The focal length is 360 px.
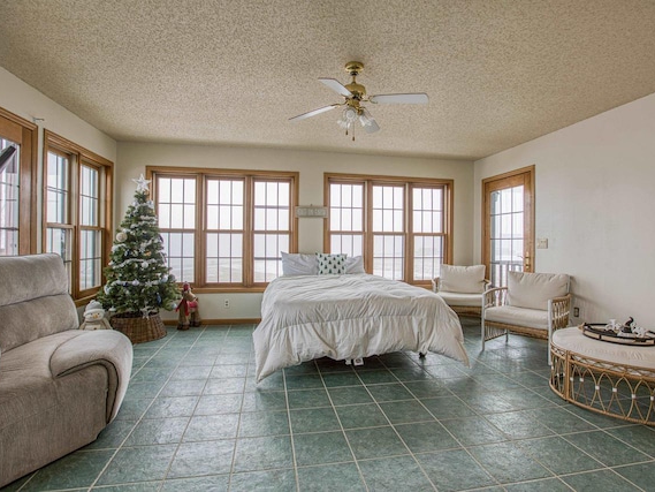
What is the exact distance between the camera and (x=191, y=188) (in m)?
5.62

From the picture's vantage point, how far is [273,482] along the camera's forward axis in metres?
1.86

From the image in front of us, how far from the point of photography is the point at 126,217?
15.4 ft

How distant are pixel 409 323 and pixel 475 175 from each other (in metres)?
3.92

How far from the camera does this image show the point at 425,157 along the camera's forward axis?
19.7 feet

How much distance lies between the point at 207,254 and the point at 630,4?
531 cm

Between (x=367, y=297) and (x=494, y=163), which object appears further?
(x=494, y=163)

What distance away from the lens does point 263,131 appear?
474 cm

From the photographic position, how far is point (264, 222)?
5768 millimetres

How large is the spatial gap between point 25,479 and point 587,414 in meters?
3.47

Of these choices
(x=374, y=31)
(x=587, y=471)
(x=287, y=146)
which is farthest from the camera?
(x=287, y=146)

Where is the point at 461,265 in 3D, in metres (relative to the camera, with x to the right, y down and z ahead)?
(2.31, 0.34, 6.23)

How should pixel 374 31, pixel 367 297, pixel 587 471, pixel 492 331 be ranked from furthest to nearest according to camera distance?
pixel 492 331, pixel 367 297, pixel 374 31, pixel 587 471

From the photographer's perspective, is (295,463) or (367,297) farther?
(367,297)

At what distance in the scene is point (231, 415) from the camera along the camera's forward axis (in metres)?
2.59

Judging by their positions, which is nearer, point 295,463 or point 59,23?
point 295,463

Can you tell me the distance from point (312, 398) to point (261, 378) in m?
0.45

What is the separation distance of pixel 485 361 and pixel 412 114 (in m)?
2.74

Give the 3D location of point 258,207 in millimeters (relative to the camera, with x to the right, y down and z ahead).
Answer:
(-1081, -598, 5747)

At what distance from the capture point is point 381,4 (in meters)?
2.12

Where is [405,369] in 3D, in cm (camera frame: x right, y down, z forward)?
(76, 119, 350)

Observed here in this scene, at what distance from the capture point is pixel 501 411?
260 cm

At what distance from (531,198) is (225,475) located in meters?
4.79
